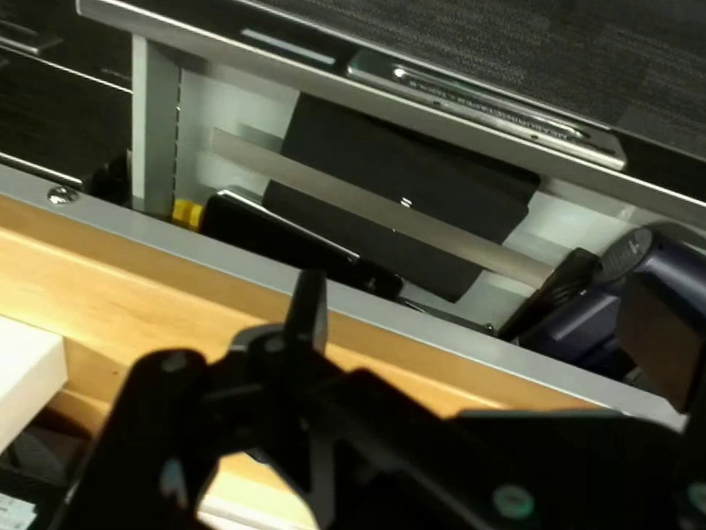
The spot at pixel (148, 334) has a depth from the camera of 43.4 cm.
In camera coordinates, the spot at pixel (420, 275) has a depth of 49.8 cm.
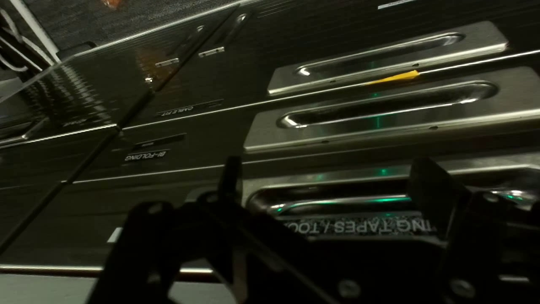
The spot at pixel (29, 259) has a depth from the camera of 23.3 cm.
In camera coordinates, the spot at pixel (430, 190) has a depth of 14.2 cm.
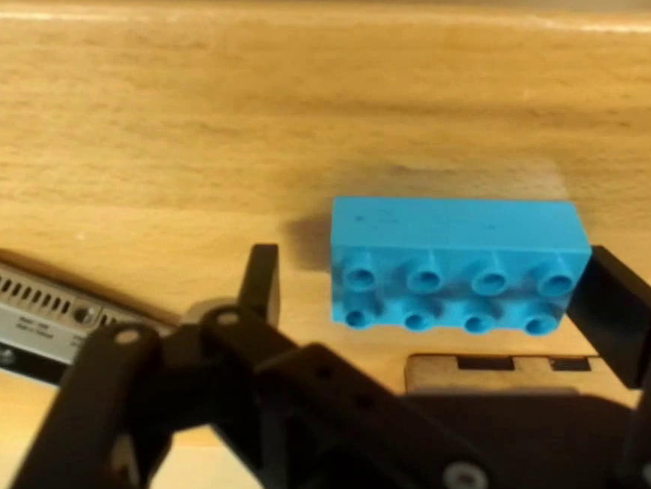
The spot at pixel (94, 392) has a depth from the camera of 9.1 cm.
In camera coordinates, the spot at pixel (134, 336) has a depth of 10.6 cm.
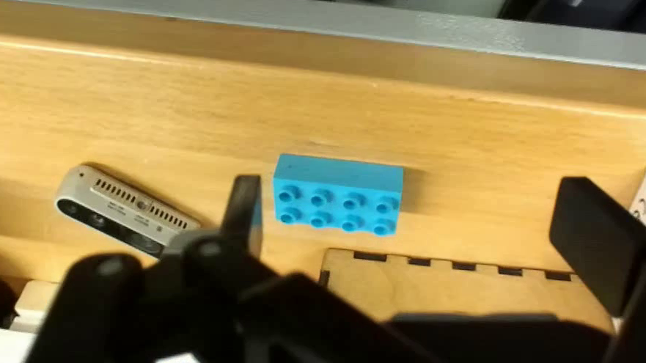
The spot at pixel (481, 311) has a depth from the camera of 29.4 cm.
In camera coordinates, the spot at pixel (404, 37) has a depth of 27.2 cm.
